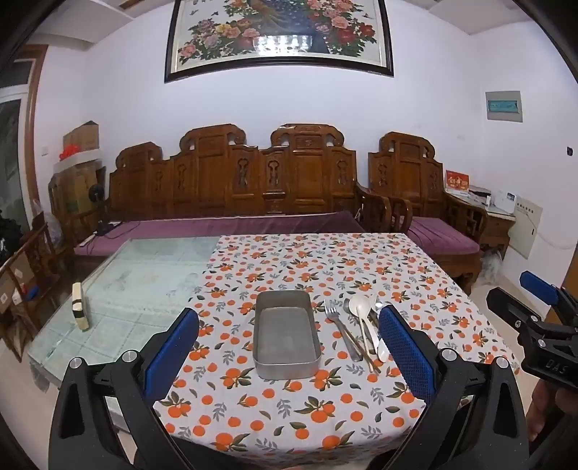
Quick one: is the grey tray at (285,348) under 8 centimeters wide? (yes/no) No.
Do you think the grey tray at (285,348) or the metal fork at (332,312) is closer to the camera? The grey tray.
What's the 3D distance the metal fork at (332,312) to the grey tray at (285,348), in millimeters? Around 153 millimeters.
